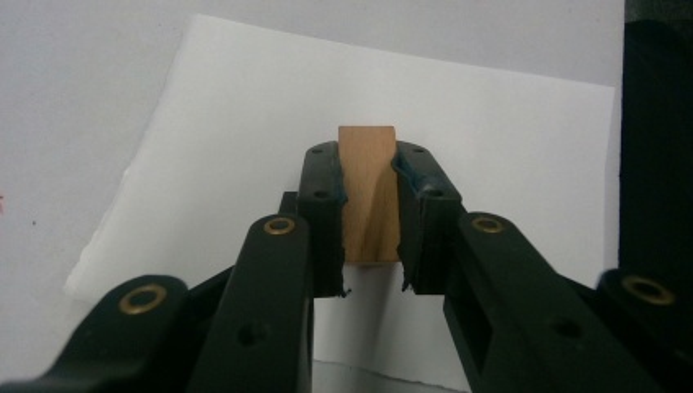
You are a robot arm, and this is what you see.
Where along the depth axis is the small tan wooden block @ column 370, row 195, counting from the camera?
The small tan wooden block @ column 370, row 195 sits about 9.8 centimeters away.
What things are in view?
Black gripper, wooden block, white paper, pale surface
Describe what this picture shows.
A black two-fingered gripper holds a wooden block between its fingers above a white sheet of paper on a pale surface.
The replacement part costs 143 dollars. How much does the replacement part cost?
143 dollars
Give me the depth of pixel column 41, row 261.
10.7 centimeters or so.
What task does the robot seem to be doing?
The gripper seems to be grasping a wooden block.
